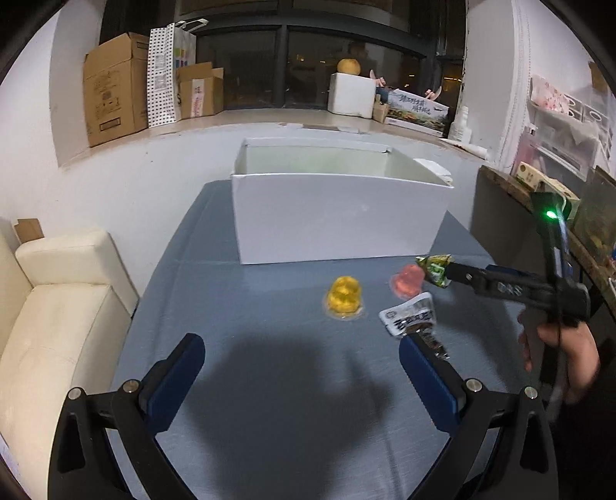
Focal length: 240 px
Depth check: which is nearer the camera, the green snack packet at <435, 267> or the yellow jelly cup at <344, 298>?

Between the green snack packet at <435, 267> and the yellow jelly cup at <344, 298>, the one that comes first in depth is the yellow jelly cup.

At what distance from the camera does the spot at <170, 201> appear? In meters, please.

In this image, the depth of the spot at <170, 201> is roughly 0.552 meters.

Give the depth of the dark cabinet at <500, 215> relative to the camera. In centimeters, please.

From the viewpoint of this photo, the dark cabinet at <500, 215> is 72.8 centimeters away.

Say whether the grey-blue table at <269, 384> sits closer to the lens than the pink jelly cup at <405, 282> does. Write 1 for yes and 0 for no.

1

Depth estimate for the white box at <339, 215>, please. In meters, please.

From the lens, the white box at <339, 215> is about 0.266 meters away.

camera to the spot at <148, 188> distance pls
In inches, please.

The spot at <148, 188> sits 20.2 inches from the camera.

